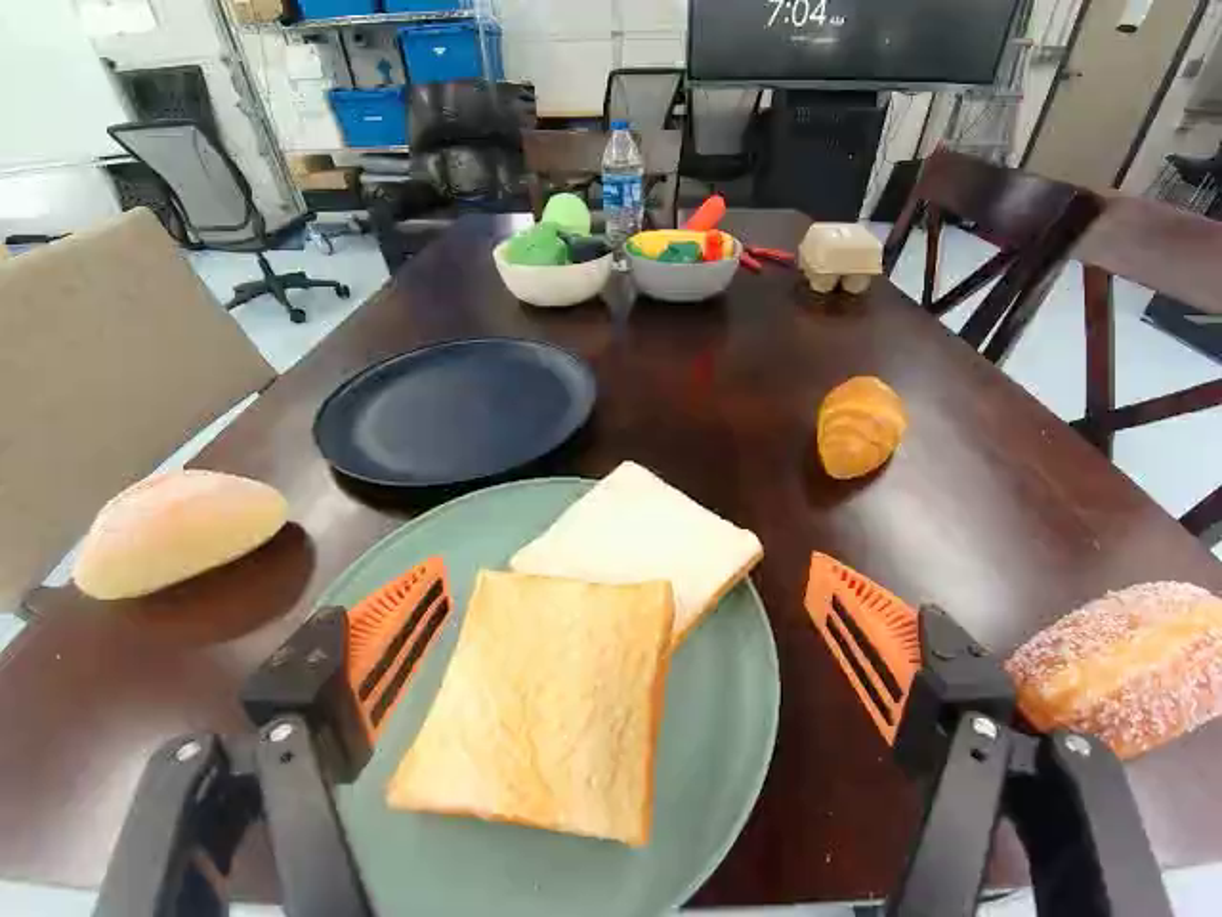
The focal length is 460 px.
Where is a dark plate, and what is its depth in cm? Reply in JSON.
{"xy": [459, 411], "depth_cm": 43.7}
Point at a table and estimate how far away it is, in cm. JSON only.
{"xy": [995, 501], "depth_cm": 34.3}
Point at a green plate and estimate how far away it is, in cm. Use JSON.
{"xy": [720, 765], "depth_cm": 20.1}
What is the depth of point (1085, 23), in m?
2.968
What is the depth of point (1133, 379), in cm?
190.0
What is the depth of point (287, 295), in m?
2.701
